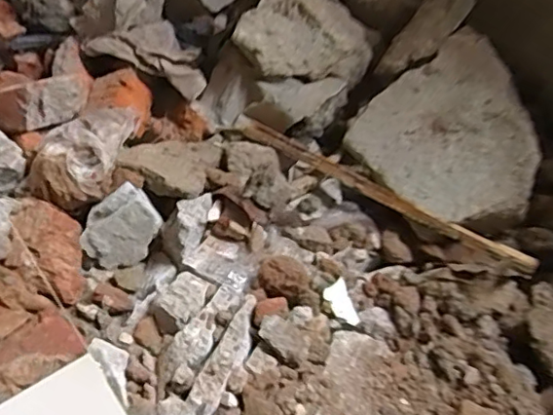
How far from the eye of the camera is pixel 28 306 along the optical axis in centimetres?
43.4

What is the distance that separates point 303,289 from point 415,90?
22.4cm

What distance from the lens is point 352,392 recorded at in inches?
15.90

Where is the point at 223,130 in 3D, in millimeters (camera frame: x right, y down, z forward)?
(-52, -76, 557)

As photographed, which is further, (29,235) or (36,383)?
(29,235)

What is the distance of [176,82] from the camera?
53.2cm

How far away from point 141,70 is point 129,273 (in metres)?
0.209

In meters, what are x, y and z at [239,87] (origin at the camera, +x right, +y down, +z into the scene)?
(-0.036, -0.116, 0.547)

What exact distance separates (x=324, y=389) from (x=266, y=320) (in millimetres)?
63

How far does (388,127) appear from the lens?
20.55 inches

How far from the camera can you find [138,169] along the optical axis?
1.590 ft

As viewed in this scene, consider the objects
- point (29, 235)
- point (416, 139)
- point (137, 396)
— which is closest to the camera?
point (137, 396)

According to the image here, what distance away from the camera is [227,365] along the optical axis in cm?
39.2

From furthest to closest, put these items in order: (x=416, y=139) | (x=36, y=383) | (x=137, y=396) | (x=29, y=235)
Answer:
(x=416, y=139) > (x=29, y=235) > (x=137, y=396) > (x=36, y=383)

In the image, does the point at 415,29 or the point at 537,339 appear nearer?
the point at 537,339

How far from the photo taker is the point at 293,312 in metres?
0.425

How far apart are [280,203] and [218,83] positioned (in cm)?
15.2

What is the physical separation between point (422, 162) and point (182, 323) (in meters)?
0.248

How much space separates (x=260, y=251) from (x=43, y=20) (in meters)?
0.367

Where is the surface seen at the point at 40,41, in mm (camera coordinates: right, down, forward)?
(-252, -177, 598)

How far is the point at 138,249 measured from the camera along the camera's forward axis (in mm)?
489

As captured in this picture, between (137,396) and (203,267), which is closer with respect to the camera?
(137,396)

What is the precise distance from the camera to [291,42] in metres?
0.534
